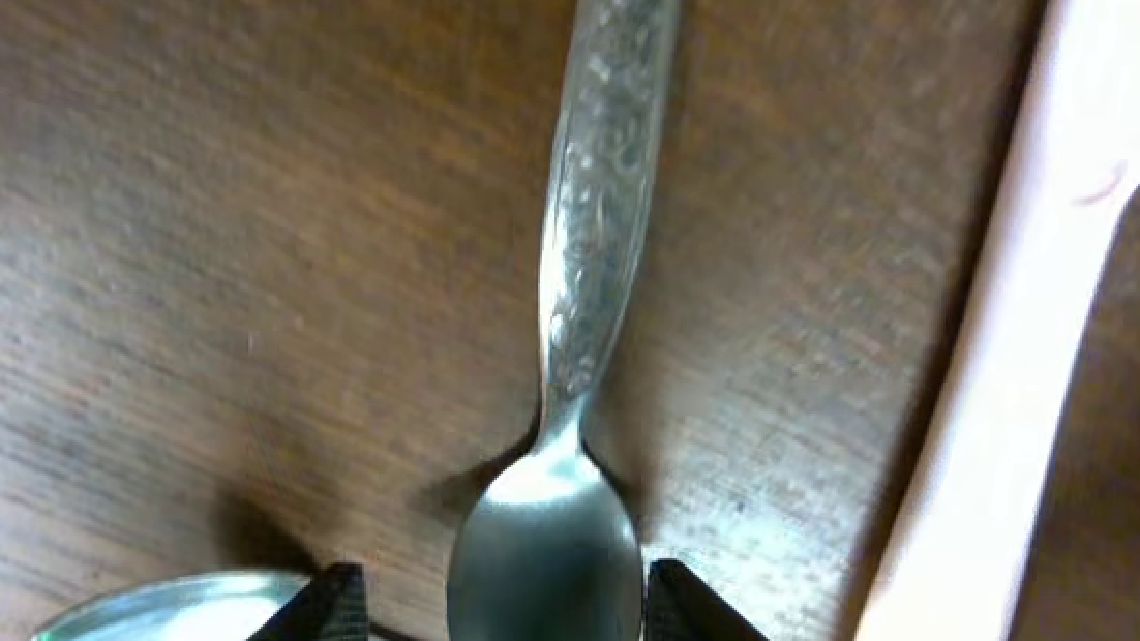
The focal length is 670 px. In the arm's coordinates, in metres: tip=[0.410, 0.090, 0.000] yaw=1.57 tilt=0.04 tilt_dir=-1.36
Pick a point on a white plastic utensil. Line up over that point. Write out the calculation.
White plastic utensil: pixel (1091, 143)
Going straight down, the gripper lands at: (506, 584)
Error right in the image ≈ 0.063 m
Error up in the image ≈ 0.062 m
Image right, in the arm's axes = (cos(yaw), sin(yaw)) = (cos(1.57), sin(1.57)) = (0.001, 1.000)
Image up, in the arm's axes = (-sin(yaw), cos(yaw)) = (-1.000, 0.001)
Move = error right × image right + error up × image up = 0.063 × (0.001, 1.000) + 0.062 × (-1.000, 0.001) = (-0.062, 0.063) m
Target = tip + move = (0.410, 0.090) + (-0.062, 0.063) = (0.348, 0.153) m
Length of the move = √((-0.062)² + 0.063²) = 0.088 m
Already lined up (within 0.02 m)? 0.088 ≥ 0.02, so no
